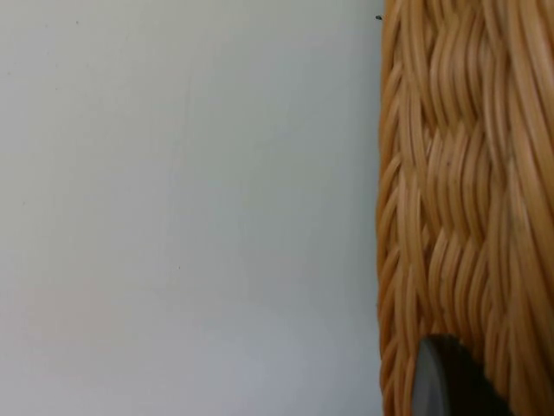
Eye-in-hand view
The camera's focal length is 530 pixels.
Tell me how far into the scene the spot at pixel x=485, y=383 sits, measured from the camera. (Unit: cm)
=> about 9.3 cm
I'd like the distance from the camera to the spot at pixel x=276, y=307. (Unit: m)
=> about 0.272 m
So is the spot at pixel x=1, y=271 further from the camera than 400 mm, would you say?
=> no
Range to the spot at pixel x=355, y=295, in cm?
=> about 29.9 cm
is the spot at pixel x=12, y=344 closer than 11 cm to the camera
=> no
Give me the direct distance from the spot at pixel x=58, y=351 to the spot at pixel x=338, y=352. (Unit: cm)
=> about 14.6 cm
